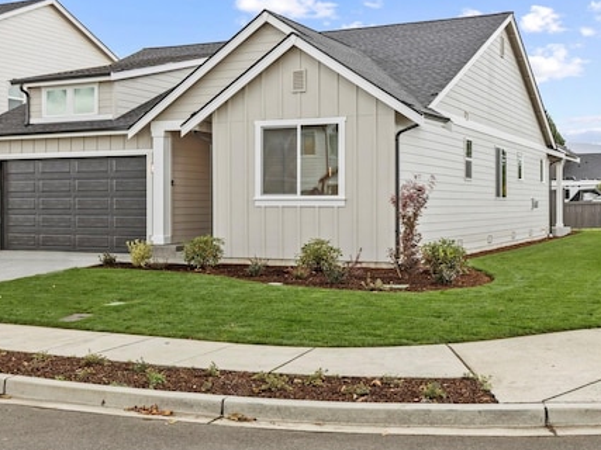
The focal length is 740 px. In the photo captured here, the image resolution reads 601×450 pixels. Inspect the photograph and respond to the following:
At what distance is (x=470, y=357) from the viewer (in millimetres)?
7258

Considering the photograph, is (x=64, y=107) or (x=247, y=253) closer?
(x=247, y=253)

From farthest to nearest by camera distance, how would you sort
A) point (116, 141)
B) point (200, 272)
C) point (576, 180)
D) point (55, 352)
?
point (576, 180)
point (116, 141)
point (200, 272)
point (55, 352)

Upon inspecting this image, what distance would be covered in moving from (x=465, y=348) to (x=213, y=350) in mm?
2588

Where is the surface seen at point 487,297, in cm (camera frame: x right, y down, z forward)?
(262, 101, 1057)

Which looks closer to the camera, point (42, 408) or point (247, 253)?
point (42, 408)

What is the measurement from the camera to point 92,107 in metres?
18.5

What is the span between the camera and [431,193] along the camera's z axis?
15.7m

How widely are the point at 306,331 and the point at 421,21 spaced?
47.8 ft

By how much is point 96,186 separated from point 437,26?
10.1 m

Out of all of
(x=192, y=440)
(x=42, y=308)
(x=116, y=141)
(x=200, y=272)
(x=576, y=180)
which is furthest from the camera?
(x=576, y=180)

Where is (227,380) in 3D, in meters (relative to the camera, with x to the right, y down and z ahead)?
(-0.64, 1.36, 6.48)

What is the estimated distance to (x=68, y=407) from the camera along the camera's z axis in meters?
6.23

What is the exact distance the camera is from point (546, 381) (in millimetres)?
6394

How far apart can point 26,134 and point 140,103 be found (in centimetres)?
297

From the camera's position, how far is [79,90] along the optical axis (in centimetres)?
1857

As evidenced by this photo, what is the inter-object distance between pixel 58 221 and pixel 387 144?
9117 mm

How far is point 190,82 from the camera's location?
16.3 m

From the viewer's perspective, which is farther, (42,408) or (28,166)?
(28,166)

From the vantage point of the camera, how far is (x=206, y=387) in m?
6.27

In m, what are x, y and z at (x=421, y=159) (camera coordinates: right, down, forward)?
(2.44, -1.33, 15.10)

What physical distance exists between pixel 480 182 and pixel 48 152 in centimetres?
1098

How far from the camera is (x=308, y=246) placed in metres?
12.9
